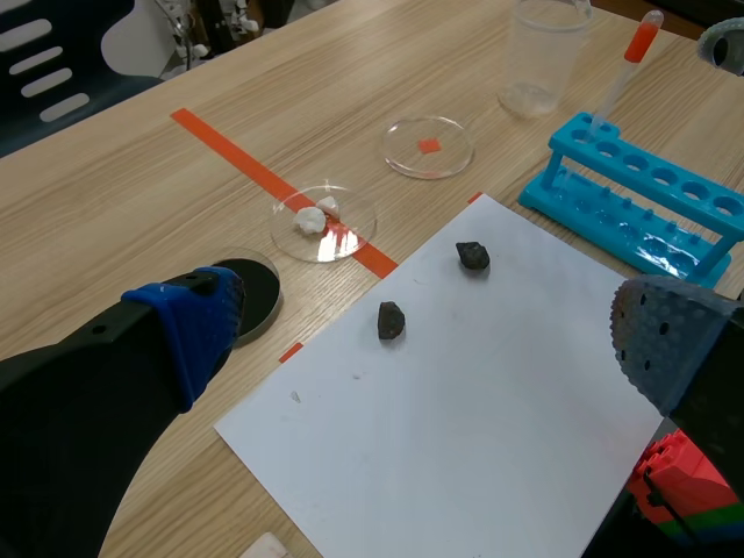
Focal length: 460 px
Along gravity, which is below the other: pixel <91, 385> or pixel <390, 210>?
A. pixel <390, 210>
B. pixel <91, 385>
A

